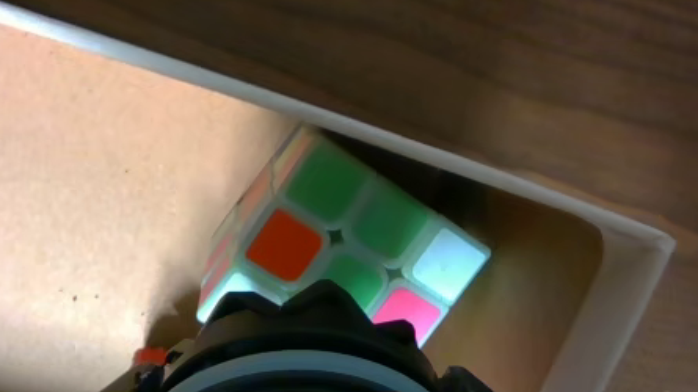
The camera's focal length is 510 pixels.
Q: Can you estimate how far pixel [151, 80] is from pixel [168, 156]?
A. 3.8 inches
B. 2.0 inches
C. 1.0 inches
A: C
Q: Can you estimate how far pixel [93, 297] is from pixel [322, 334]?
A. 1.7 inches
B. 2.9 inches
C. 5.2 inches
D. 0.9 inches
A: C
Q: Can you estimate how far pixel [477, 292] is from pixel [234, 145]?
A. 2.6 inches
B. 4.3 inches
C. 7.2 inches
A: B
